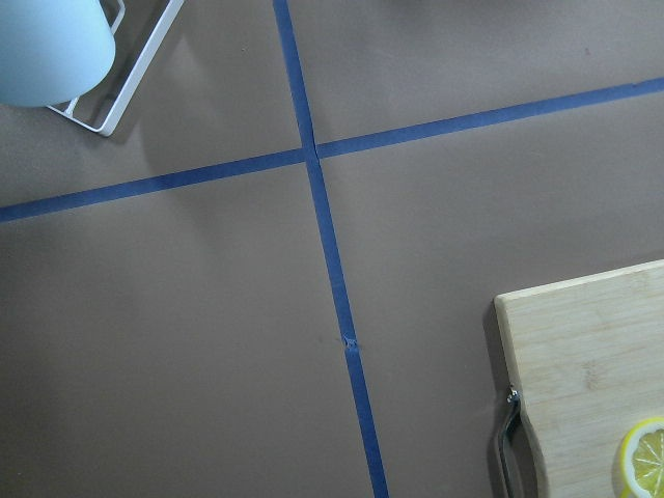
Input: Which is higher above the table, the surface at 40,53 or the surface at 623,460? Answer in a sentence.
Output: The surface at 40,53 is higher.
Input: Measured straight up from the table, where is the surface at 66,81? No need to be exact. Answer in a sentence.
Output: Its height is 112 millimeters.
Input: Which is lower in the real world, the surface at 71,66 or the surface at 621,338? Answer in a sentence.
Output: The surface at 621,338 is lower.
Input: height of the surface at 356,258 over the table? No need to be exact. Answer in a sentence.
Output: It's 0 millimeters up.
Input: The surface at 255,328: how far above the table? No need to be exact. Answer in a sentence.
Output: It's 0 millimeters up.
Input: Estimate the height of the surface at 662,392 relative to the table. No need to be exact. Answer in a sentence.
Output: Its height is 16 millimeters.
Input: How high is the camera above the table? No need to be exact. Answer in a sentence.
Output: The camera is at 333 millimeters.
